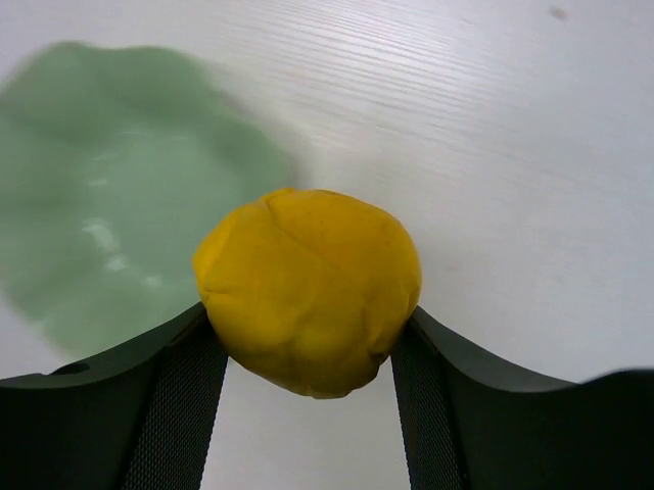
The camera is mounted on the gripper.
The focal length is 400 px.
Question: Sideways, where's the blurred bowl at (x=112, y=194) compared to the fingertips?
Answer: left: 15.8 centimetres

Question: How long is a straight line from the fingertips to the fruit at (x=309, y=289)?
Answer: roughly 4.7 centimetres

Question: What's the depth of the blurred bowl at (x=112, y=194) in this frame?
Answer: roughly 30.4 centimetres

